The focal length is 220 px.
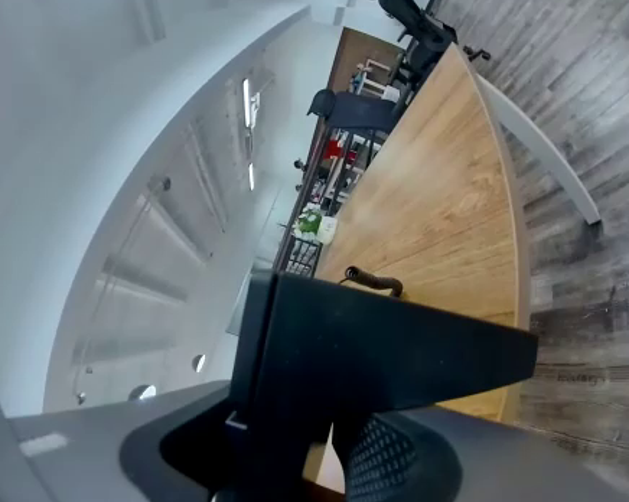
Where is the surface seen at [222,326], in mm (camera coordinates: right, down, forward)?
(-2571, 2114, 5539)

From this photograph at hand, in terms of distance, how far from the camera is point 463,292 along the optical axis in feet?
0.653

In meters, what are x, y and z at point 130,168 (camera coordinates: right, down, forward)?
(-1.249, -0.620, 1.182)

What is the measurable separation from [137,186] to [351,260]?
5.260 feet

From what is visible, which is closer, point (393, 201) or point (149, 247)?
point (393, 201)

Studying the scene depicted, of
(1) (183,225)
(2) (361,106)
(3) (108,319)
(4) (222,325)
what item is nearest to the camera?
(2) (361,106)

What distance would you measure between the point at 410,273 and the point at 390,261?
7.7cm

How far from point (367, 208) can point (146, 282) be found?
4.830m

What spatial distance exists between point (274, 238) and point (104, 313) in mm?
4547

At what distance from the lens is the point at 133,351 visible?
3.557 m

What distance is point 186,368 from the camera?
500.2cm

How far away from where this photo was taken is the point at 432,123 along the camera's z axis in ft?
1.259

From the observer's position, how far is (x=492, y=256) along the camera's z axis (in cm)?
17.9

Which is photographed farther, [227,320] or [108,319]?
[227,320]

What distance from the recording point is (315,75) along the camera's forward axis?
13.399 ft

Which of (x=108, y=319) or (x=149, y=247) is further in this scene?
(x=149, y=247)

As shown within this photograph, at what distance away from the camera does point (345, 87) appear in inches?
164.81

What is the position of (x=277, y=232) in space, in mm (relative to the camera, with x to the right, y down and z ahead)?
(-1049, -529, 6208)

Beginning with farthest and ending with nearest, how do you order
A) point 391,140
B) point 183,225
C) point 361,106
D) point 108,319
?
point 183,225 > point 108,319 > point 361,106 > point 391,140

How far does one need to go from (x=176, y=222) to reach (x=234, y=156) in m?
2.438

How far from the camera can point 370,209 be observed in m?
0.613

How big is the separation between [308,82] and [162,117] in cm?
399.7

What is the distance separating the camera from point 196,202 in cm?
483.0
